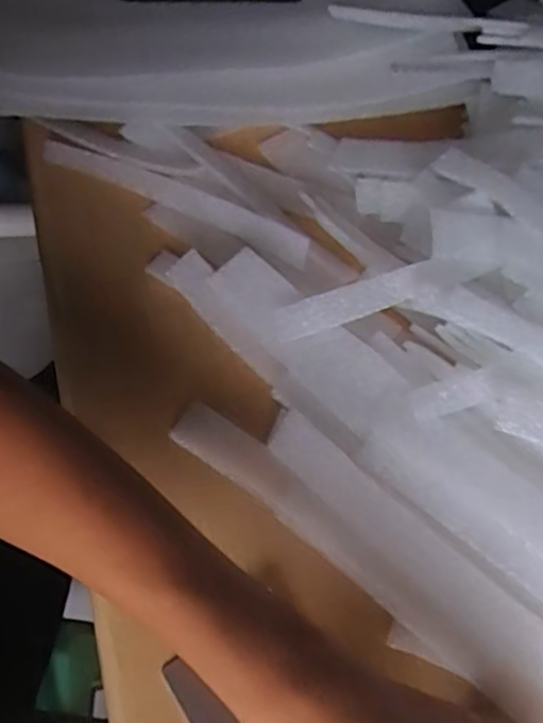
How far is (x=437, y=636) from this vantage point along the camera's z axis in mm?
339

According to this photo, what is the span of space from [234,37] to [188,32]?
0.035m

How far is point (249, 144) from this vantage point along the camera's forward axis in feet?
1.705

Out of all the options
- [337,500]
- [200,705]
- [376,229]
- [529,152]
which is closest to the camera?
[200,705]

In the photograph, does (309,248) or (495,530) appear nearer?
(495,530)

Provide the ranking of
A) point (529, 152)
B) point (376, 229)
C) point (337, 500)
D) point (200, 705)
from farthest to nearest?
point (376, 229)
point (529, 152)
point (337, 500)
point (200, 705)

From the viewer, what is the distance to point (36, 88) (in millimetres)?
441

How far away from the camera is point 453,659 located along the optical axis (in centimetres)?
33.6

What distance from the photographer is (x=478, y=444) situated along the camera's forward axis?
342 mm

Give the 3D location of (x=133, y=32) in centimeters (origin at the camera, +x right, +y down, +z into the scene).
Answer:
(-10.3, -24.4, 48.2)

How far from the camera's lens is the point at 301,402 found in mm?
394

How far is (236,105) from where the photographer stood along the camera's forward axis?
19.15 inches

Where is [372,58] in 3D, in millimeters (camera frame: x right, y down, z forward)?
(74, -226, 500)

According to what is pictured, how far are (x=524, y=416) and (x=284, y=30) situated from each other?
0.357 meters

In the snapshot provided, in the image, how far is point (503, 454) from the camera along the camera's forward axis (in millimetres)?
337

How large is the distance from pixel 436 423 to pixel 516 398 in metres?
0.041

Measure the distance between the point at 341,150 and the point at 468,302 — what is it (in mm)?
182

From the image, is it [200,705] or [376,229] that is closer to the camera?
[200,705]

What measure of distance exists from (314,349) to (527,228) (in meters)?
0.129

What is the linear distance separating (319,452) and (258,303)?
0.316ft

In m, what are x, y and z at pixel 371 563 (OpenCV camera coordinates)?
(0.050, 0.103, 0.353)

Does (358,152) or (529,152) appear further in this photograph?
(358,152)

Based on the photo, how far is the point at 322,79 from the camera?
0.500 m
